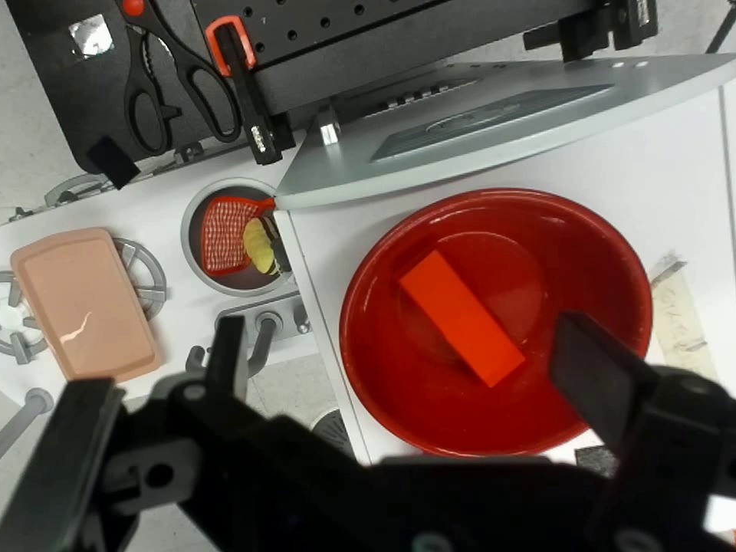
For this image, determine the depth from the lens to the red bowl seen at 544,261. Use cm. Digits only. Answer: 33.0
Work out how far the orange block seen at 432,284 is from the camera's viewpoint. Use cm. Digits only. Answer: 32.6
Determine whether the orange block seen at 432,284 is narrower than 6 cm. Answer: yes
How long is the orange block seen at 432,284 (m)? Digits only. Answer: 0.087
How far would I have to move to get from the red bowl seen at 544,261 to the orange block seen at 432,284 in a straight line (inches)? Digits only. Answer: 2.7
